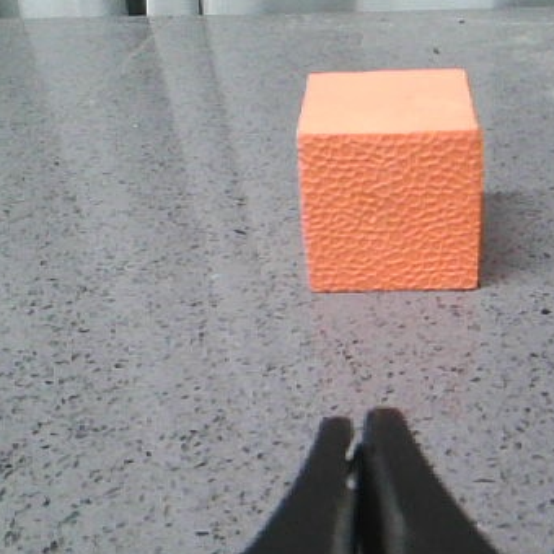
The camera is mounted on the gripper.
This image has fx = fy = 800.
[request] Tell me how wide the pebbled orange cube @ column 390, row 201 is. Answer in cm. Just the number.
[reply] 5.9
